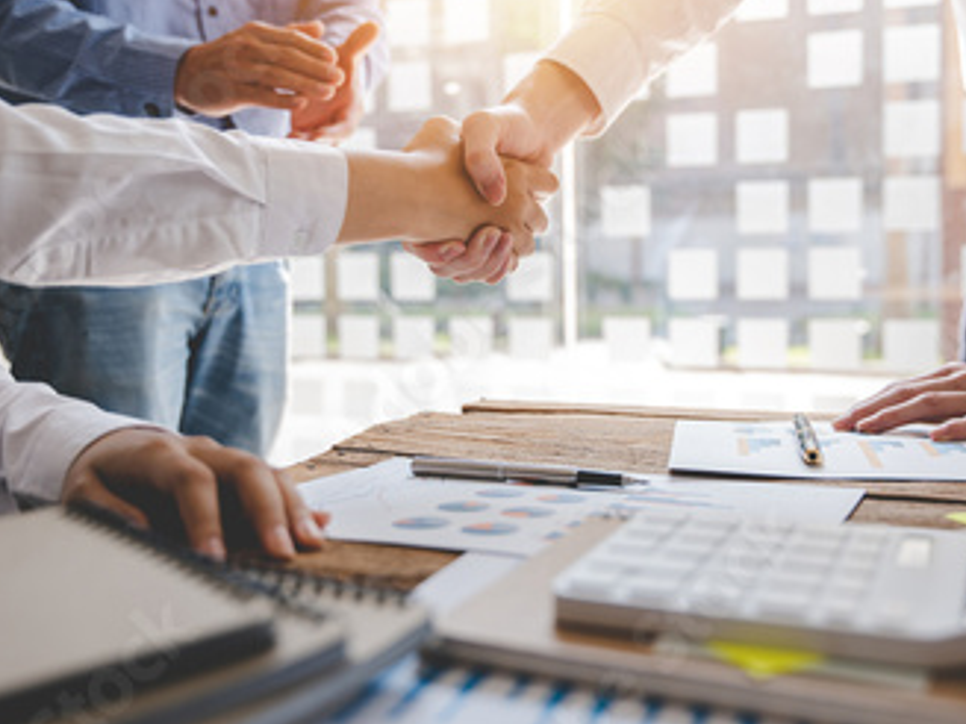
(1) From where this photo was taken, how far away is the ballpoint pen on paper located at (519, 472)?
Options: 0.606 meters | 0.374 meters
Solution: 0.606 meters
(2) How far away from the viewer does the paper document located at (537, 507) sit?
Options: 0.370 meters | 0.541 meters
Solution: 0.541 meters
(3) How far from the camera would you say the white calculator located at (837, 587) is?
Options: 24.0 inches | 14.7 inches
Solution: 14.7 inches
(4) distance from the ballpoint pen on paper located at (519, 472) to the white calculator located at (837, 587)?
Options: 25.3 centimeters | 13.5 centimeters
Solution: 25.3 centimeters
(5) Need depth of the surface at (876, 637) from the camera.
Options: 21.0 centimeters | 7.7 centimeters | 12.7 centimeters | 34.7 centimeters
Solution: 34.7 centimeters
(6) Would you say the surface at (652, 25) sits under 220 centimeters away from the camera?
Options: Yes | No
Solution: Yes
